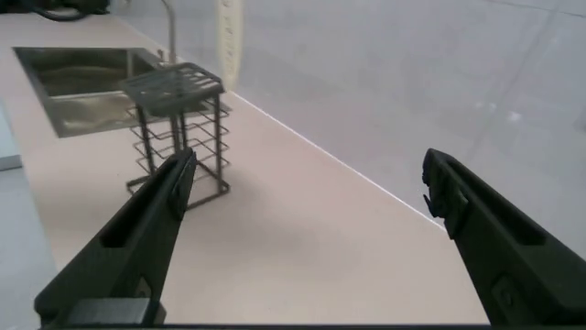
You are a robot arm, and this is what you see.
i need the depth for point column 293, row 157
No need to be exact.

63 centimetres

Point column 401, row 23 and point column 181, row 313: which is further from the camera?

point column 401, row 23

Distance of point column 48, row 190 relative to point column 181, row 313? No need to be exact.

31 centimetres

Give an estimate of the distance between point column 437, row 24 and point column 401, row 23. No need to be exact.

7 centimetres

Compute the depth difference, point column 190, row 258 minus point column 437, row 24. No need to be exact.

-11 centimetres

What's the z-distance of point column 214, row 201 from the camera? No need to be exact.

49 centimetres

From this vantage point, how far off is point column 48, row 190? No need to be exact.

46 centimetres

